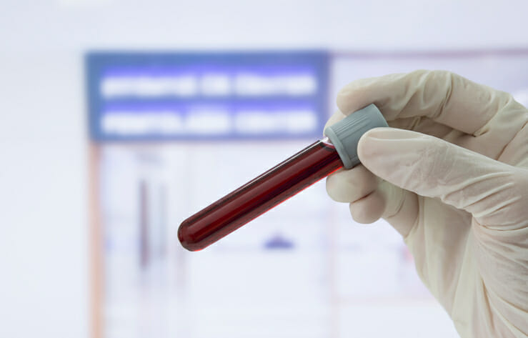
The distance between the camera and the test tube cap comes out to twelve centimetres.
The distance between the camera and the test tube at 281,181 comes out to twelve centimetres.
The distance between the camera and the spot at pixel 526,216 comes out to twelve centimetres.
The distance between the camera and the spot at pixel 503,214 comes out to twelve centimetres.
The distance between the camera and the spot at pixel 439,281 comes out to sixteen centimetres.
The distance between the camera and the spot at pixel 522,281 comes out to twelve centimetres.
A straight line from the test tube cap at 354,132 to the test tube at 281,181 would be three centimetres long.
Between the spot at pixel 439,281 and the spot at pixel 503,214, the distance is five centimetres.
